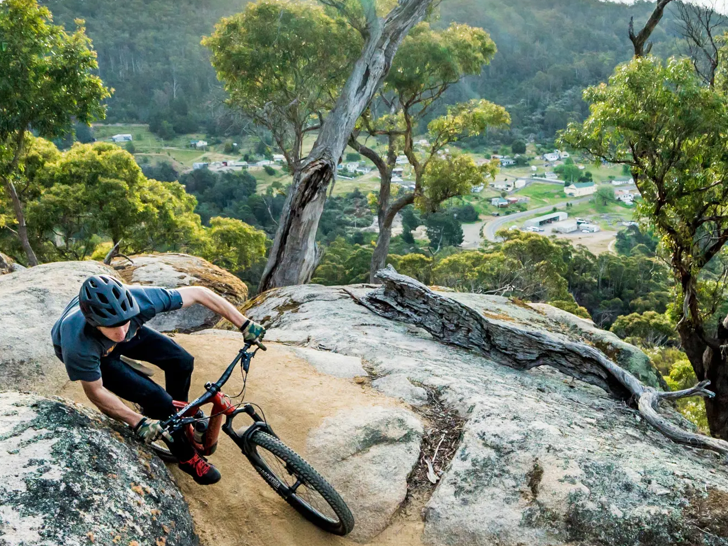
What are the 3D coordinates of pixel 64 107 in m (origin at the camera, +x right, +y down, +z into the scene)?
(-8.26, -4.53, 24.40)

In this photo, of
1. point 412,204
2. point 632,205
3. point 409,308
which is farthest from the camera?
point 412,204

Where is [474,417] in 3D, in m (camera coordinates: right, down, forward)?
(1.35, 1.74, 8.70)

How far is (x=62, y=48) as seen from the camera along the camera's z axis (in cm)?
2407

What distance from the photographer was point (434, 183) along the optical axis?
26.5m

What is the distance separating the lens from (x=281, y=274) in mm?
19761

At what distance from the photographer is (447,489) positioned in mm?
7615

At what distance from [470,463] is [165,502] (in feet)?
10.1

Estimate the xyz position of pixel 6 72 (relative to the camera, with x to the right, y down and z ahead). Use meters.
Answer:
(-9.31, -5.20, 23.43)

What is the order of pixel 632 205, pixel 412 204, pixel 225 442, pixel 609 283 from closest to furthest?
1. pixel 225 442
2. pixel 632 205
3. pixel 412 204
4. pixel 609 283

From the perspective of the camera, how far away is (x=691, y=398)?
18.8 meters

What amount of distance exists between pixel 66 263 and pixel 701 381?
13465 mm

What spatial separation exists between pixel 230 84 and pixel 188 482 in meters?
21.7

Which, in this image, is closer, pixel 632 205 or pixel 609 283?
pixel 632 205

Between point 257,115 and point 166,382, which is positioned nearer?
point 166,382

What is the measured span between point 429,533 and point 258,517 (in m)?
1.72

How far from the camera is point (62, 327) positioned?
713cm

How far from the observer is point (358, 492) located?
7.83 metres

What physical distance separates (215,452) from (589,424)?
4.43m

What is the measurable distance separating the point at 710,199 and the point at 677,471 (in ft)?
27.7

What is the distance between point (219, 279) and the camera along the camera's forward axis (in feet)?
60.5

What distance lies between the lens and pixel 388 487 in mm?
7838

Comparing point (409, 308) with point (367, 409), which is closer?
point (367, 409)
